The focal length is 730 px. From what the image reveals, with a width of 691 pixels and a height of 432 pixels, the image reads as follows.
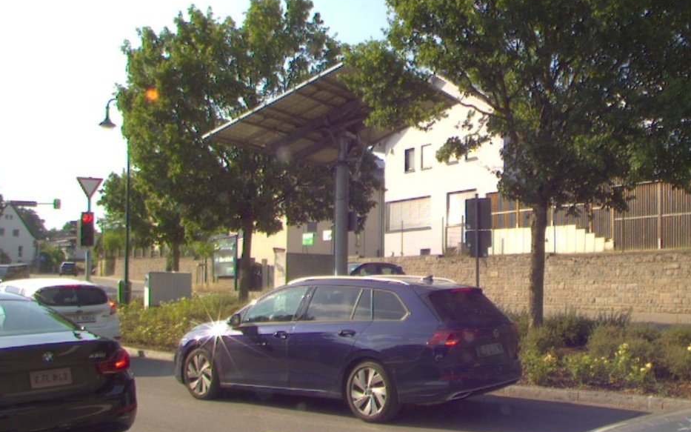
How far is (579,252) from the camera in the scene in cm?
2942

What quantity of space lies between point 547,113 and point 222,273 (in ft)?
140

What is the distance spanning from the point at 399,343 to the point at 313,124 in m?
8.77

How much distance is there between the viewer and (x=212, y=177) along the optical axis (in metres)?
19.1

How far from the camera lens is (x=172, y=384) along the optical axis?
10426mm

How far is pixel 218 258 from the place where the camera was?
52.8 m

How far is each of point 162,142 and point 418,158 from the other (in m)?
26.7

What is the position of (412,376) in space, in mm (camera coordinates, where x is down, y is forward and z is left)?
(1522, 7052, -656)

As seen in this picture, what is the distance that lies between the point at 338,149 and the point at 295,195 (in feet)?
15.7

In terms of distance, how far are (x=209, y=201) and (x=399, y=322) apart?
13067mm

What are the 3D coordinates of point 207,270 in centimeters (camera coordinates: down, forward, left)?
(343, 4847, 874)

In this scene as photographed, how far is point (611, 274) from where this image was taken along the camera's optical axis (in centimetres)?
2504

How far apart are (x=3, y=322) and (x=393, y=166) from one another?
128 ft

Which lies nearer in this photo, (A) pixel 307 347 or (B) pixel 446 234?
(A) pixel 307 347

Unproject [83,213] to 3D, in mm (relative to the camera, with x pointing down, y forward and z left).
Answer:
(-33, 25903, 8656)

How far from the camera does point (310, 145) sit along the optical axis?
54.8 ft

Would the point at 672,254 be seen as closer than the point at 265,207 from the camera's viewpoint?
No

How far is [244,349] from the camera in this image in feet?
28.1

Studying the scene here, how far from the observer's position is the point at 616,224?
90.4 ft

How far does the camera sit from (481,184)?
3781 centimetres

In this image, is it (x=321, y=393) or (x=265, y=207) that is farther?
(x=265, y=207)

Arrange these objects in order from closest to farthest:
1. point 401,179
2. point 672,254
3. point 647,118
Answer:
1. point 647,118
2. point 672,254
3. point 401,179

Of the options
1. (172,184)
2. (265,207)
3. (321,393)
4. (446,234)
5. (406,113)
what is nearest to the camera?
(321,393)
